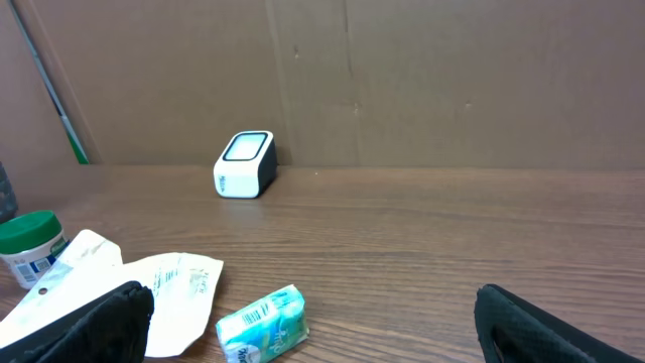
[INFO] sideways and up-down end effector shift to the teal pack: 4.6 cm to the left, 14.8 cm down.
